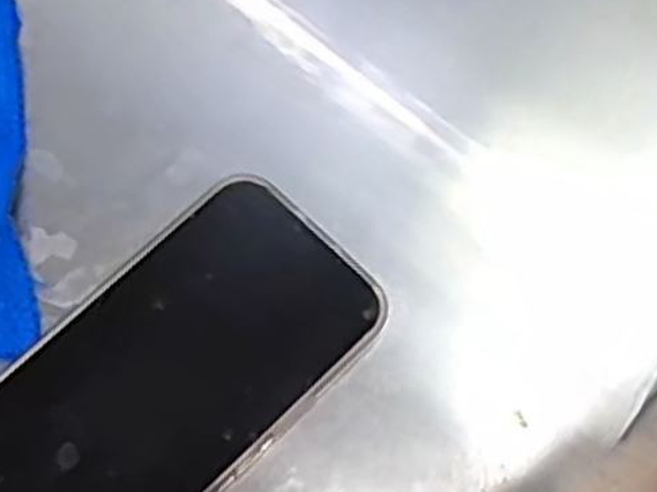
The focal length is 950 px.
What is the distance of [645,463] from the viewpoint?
8.41 inches

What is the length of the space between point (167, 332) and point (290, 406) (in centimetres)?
4.6

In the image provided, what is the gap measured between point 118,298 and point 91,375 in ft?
0.09

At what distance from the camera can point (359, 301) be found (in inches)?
12.24

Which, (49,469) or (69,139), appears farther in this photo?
(69,139)

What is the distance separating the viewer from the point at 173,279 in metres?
0.32

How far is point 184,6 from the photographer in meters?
0.37

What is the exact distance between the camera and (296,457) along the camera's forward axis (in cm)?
30.4

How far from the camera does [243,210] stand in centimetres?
32.2

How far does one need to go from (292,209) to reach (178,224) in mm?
39

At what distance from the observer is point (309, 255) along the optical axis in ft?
1.03

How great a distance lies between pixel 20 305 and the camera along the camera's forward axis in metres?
0.32

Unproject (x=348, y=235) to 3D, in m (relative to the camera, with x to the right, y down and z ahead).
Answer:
(0.007, -0.003, 0.332)

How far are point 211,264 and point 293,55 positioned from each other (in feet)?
0.31

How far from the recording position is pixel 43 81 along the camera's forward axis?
35.5cm

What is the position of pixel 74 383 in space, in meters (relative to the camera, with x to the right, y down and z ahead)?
(-0.081, 0.044, 0.300)

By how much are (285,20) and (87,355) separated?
14.9 cm

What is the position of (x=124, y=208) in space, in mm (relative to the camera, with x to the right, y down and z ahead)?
(-72, -13, 340)

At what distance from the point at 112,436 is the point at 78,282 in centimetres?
6.1
